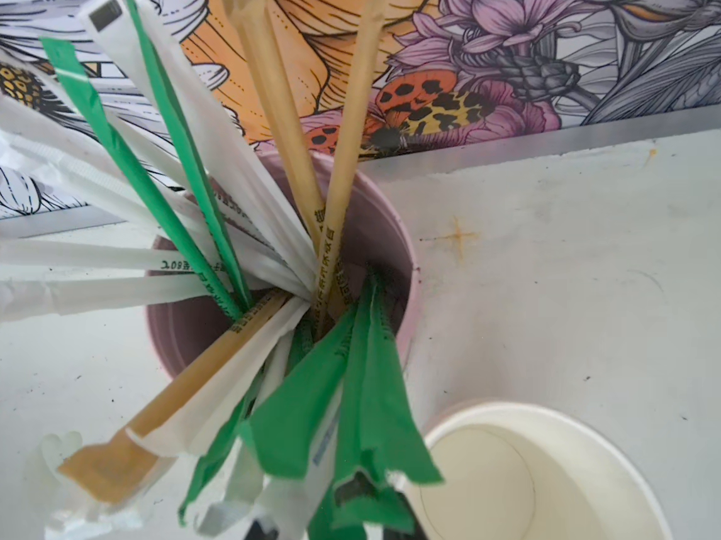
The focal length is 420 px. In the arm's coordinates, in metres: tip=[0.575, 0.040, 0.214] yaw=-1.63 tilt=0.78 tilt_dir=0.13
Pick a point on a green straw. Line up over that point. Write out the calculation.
Green straw: pixel (61, 53)
Spot straight below the gripper: (328, 515)
Gap right in the image ≈ -0.061 m
Gap up in the image ≈ 0.100 m
Image right, in the arm's axes = (cos(yaw), sin(yaw)) = (cos(-1.63), sin(-1.63)) = (-0.059, -0.998)
Image up, in the arm's axes = (-sin(yaw), cos(yaw)) = (0.998, -0.059)
Move = gap right × image right + gap up × image up = -0.061 × (-0.059, -0.998) + 0.100 × (0.998, -0.059) = (0.103, 0.055) m
Target = tip + move = (0.575, 0.040) + (0.103, 0.055) = (0.678, 0.095) m
Distance to move = √(0.103² + 0.055²) = 0.117 m
Lined up before moving (within 0.02 m)? 0.117 ≥ 0.02, so no
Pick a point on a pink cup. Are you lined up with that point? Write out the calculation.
Pink cup: pixel (175, 328)
Spot straight below the gripper: (328, 515)
Gap right in the image ≈ -0.074 m
Gap up in the image ≈ 0.051 m
Image right, in the arm's axes = (cos(yaw), sin(yaw)) = (cos(-1.63), sin(-1.63)) = (-0.059, -0.998)
Image up, in the arm's axes = (-sin(yaw), cos(yaw)) = (0.998, -0.059)
Move = gap right × image right + gap up × image up = -0.074 × (-0.059, -0.998) + 0.051 × (0.998, -0.059) = (0.055, 0.071) m
Target = tip + move = (0.575, 0.040) + (0.055, 0.071) = (0.630, 0.111) m
Distance to move = √(0.055² + 0.071²) = 0.090 m
Lined up (within 0.02 m)? 0.090 ≥ 0.02, so no
